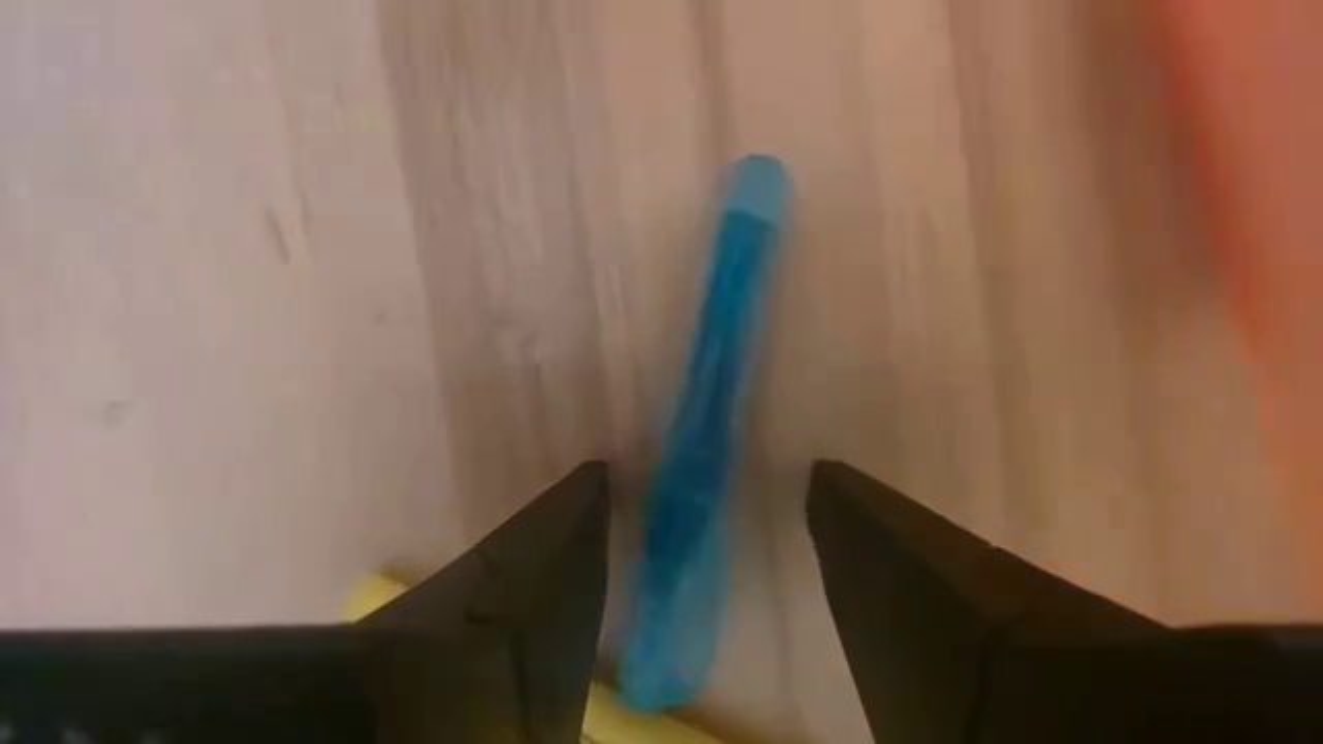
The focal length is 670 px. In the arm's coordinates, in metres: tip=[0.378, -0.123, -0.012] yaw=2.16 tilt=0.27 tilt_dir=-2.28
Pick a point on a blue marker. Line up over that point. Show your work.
Blue marker: at (708, 422)
Spot straight below the gripper: (718, 489)
Gap right in the image ≈ -0.001 m
Gap up in the image ≈ 0.011 m
Image right, in the arm's axes = (cos(yaw), sin(yaw)) = (cos(2.16), sin(2.16)) = (-0.556, 0.831)
Image up, in the arm's axes = (-sin(yaw), cos(yaw)) = (-0.831, -0.556)
Move = gap right × image right + gap up × image up = -0.001 × (-0.556, 0.831) + 0.011 × (-0.831, -0.556) = (-0.009, -0.007) m
Goal = tip + move = (0.378, -0.123) + (-0.009, -0.007) = (0.369, -0.130) m
Distance to move = √((-0.009)² + (-0.007)²) = 0.011 m
Lined up before moving (within 0.02 m)? 0.011 < 0.02, so yes
